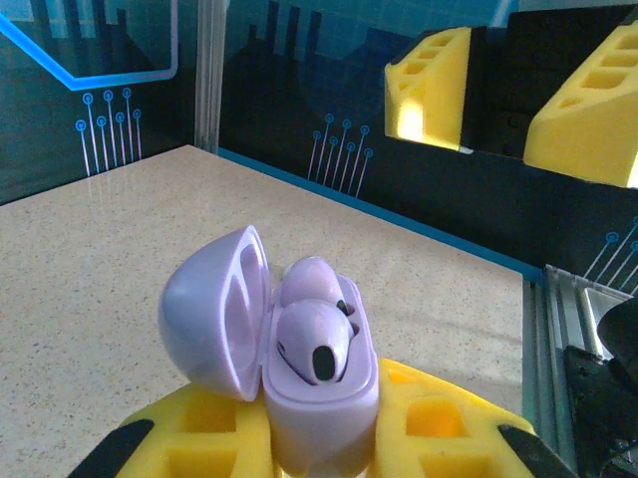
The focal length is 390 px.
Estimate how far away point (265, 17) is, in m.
0.711
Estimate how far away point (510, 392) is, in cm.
42.3
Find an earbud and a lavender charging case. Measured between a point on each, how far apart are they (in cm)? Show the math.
Earbud: at (315, 333), depth ≈ 6.2 cm
Lavender charging case: at (220, 309), depth ≈ 5.8 cm
Offset in the image plane ≈ 1.5 cm
Depth offset = 6.2 − 5.8 = 0.4 cm
Total distance = √(offset in the image plane² + depth offset²) = √(1.5² + 0.4²) = 1.6 cm
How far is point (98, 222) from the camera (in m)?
0.543
